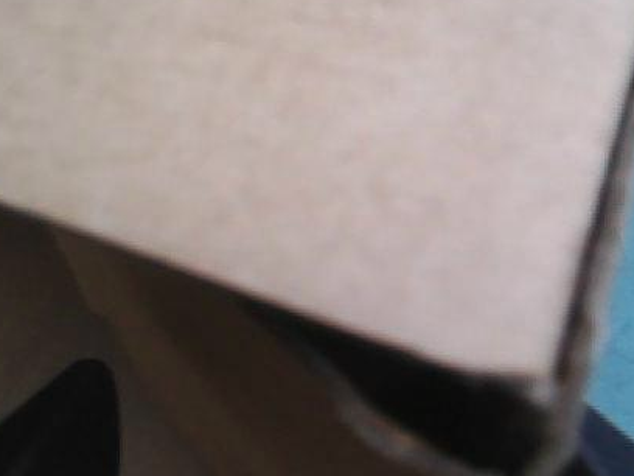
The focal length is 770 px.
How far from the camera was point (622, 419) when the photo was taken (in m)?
0.230

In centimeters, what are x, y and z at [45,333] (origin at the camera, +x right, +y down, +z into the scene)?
(-8.9, 3.1, 25.1)

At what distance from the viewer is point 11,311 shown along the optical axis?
255mm

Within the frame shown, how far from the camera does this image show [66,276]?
0.852 ft

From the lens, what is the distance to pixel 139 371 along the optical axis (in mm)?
234

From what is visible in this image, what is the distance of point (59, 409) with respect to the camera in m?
0.099

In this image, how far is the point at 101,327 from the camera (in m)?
0.251

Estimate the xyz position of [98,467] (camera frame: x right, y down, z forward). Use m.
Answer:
(-0.031, 0.033, 0.111)

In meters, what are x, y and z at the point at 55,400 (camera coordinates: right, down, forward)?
(-0.035, 0.021, 0.102)

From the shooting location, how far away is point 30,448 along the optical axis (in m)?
0.090

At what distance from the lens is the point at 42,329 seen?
252 mm

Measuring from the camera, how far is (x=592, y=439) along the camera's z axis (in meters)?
0.097
